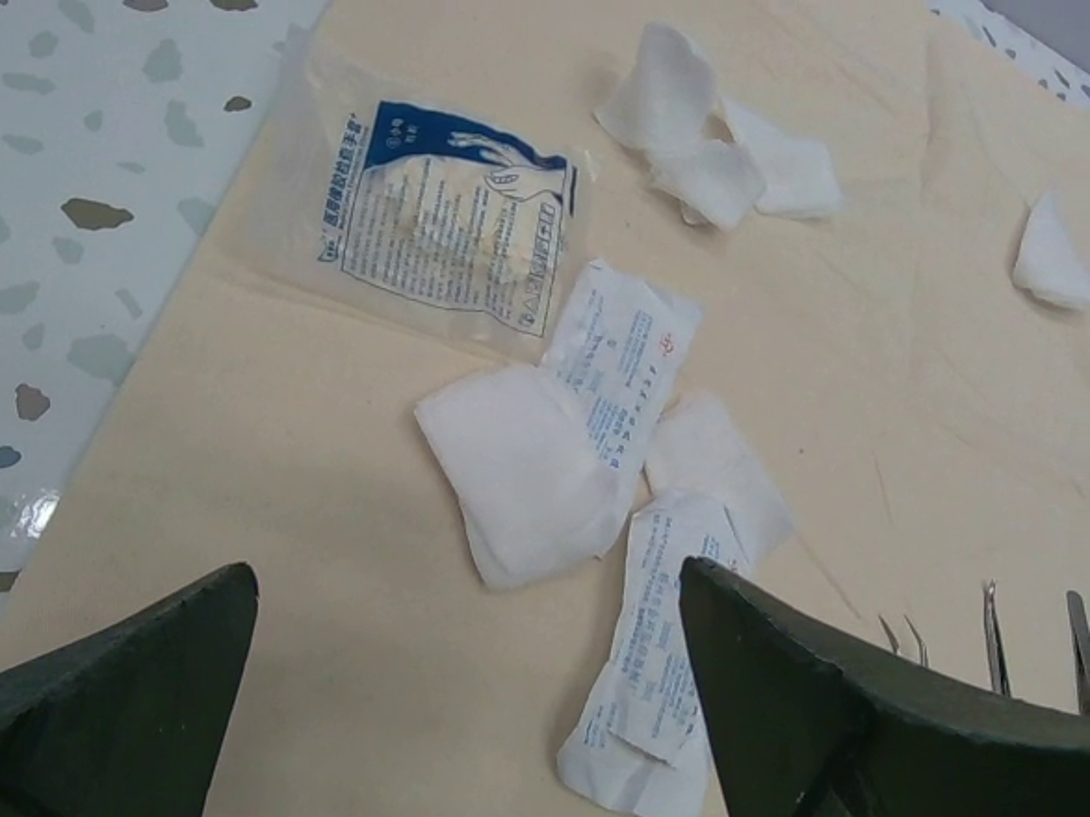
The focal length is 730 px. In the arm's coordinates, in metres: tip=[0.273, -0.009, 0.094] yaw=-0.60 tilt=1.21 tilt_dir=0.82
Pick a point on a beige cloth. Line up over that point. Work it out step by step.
Beige cloth: at (907, 394)
Spot straight below the gripper: (382, 615)
Error right in the image: about 0.243 m
Error up in the image: about 0.111 m
Image right, in the arm's axes = (cos(yaw), sin(yaw)) = (cos(-0.60), sin(-0.60)) = (0.825, -0.565)
Image up, in the arm's axes = (-sin(yaw), cos(yaw)) = (0.565, 0.825)
Move = error right * image right + error up * image up = 0.243 * (0.825, -0.565) + 0.111 * (0.565, 0.825) = (0.263, -0.046) m
New position = tip + move = (0.273, -0.009) + (0.263, -0.046) = (0.536, -0.055) m
Length of the move = sqrt(0.263^2 + (-0.046)^2) = 0.267 m
Already lined up (within 0.02 m)? 0.267 >= 0.02, so no
